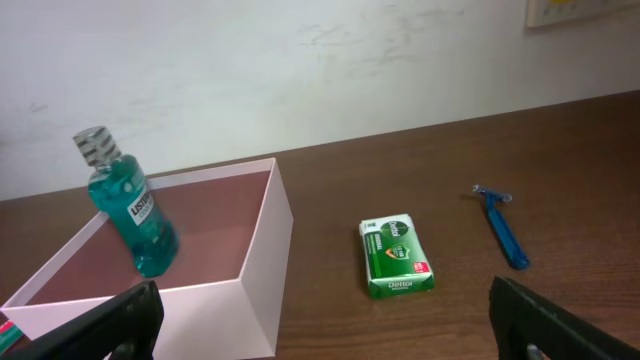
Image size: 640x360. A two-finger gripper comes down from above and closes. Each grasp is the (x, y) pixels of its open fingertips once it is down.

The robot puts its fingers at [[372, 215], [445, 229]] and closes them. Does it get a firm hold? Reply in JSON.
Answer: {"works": false, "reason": "slips"}

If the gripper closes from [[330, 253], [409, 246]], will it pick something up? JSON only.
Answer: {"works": false, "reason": "finger_hits_object"}

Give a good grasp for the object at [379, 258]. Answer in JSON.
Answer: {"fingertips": [[355, 265], [430, 254]]}

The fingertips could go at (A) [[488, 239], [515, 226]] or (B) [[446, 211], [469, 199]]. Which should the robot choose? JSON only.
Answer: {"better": "A", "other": "misses"}

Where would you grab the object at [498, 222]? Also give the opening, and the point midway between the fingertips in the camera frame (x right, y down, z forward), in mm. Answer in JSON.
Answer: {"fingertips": [[481, 226], [514, 224]], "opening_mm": 34, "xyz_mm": [193, 50, 345]}

